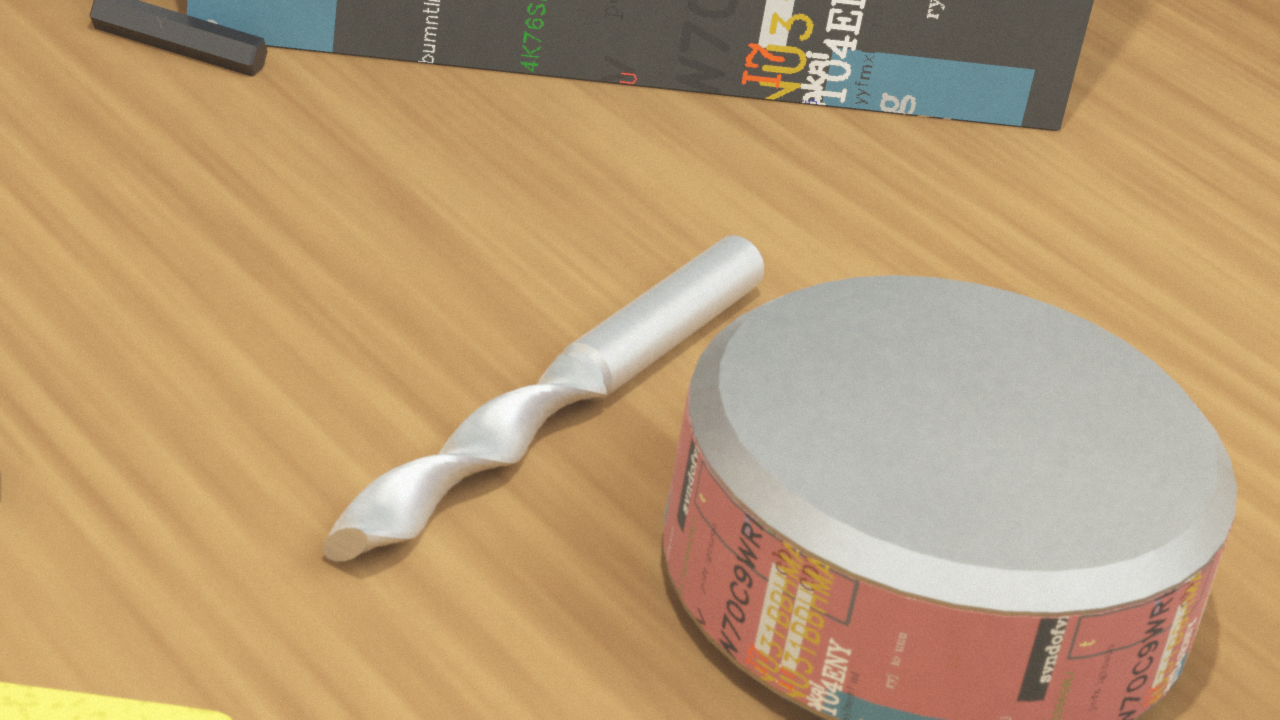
[INFO] the spot at pixel x=1074, y=562–the can at x=944, y=506 distance: 0.020 metres
[INFO] lens-to-can at x=944, y=506 distance: 0.379 metres
[INFO] the spot at pixel x=1055, y=295 vs the spot at pixel x=986, y=318 nearer: the spot at pixel x=986, y=318
[INFO] the spot at pixel x=1040, y=441 observed depth: 0.397 metres
[INFO] far object the spot at pixel x=869, y=486 vs the spot at pixel x=563, y=374: the spot at pixel x=563, y=374
[INFO] dist the spot at pixel x=1055, y=295 to the spot at pixel x=1040, y=441: 0.110 metres
[INFO] the spot at pixel x=889, y=312 distance from viewpoint: 0.421 metres
[INFO] direct distance the spot at pixel x=986, y=318–the spot at pixel x=889, y=312: 0.016 metres
